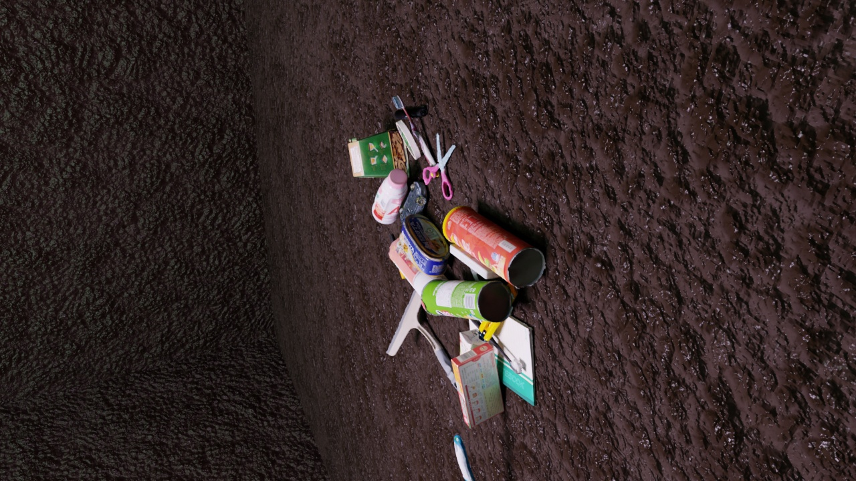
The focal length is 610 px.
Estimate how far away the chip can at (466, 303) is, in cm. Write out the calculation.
Opposite edges: (421, 300), (512, 301)
Real span across the view ≈ 16.2 cm
Apparent span = √((512 − 421)² + (301 − 300)²) = 91 px
Depth = focal length × real span / apparent span = 610 × 16.2 / 91 = 108.6 cm
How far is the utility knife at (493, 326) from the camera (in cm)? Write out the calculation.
Opposite edges: (513, 285), (481, 339)
Real span across the view ≈ 10.8 cm
Apparent span = √((513 − 481)² + (339 − 285)²) = 63 px
Depth = focal length × real span / apparent span = 610 × 10.8 / 63 = 104.6 cm
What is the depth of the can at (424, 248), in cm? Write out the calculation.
Opposite edges: (403, 221), (445, 269)
Real span across the view ≈ 13.2 cm
Apparent span = √((445 − 403)² + (269 − 221)²) = 64 px
Depth = focal length × real span / apparent span = 610 × 13.2 / 64 = 125.8 cm
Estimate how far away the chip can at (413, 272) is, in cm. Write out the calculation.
Opposite edges: (392, 241), (429, 282)
Real span across the view ≈ 11.9 cm
Apparent span = √((429 − 392)² + (282 − 241)²) = 55 px
Depth = focal length × real span / apparent span = 610 × 11.9 / 55 = 132.0 cm
